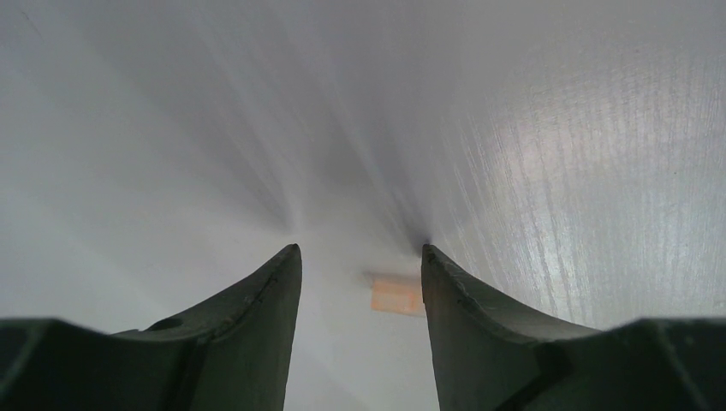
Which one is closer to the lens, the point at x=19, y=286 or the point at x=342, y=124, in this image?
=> point at x=342, y=124
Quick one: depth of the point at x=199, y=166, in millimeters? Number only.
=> 140
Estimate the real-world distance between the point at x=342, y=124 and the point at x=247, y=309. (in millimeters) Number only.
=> 65
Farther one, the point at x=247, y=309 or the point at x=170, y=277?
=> point at x=170, y=277
